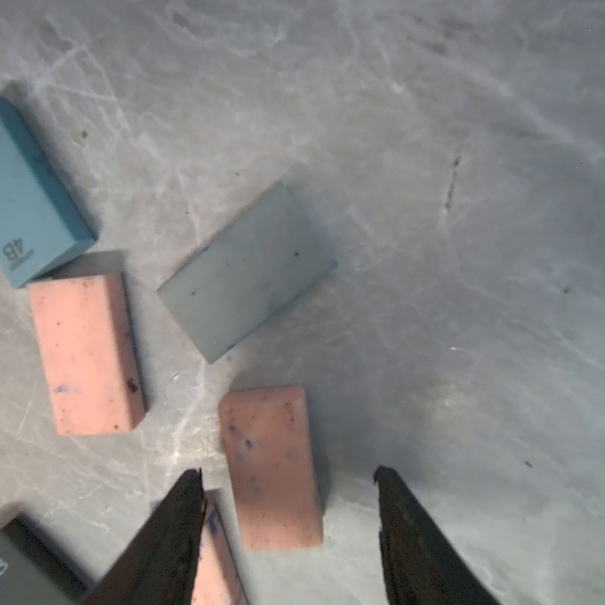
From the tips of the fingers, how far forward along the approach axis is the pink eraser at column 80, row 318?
0.8 inches
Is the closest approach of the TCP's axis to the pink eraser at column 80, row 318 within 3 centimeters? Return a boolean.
false
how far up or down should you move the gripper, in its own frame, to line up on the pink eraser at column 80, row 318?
up by 1.5 inches
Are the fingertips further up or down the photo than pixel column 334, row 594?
up
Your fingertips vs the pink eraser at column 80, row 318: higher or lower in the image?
lower
